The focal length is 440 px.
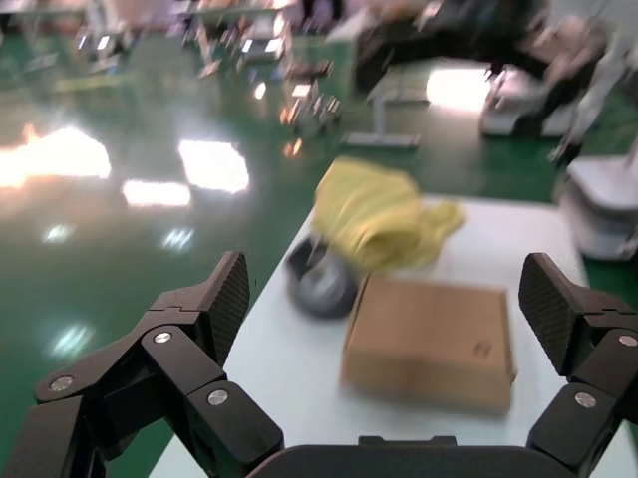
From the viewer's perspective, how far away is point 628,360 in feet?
0.295

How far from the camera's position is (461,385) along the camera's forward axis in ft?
1.392

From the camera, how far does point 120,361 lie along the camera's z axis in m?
0.106

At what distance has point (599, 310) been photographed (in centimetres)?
11.3

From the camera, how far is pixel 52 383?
9.9cm

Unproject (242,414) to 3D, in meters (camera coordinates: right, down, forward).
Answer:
(-0.014, 0.033, 0.083)

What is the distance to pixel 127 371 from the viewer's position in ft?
0.350

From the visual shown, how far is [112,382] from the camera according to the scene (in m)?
0.102

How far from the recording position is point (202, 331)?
12.3cm

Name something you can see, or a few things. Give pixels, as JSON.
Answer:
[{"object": "yellow cloth", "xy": [381, 214]}]
